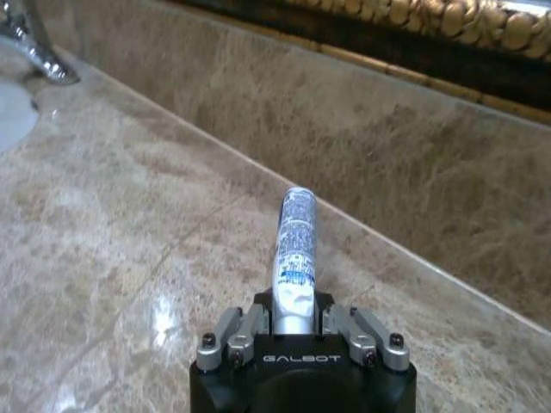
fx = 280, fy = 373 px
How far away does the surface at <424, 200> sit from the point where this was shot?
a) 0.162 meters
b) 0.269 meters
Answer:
b
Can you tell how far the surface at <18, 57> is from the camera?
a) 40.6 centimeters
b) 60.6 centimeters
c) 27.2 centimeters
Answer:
b
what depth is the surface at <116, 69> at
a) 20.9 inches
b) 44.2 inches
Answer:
a
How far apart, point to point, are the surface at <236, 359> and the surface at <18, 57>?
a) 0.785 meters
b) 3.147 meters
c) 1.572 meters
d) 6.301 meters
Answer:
a
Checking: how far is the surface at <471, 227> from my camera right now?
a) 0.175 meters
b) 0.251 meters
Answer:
b
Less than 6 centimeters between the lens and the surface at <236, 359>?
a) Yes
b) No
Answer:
b
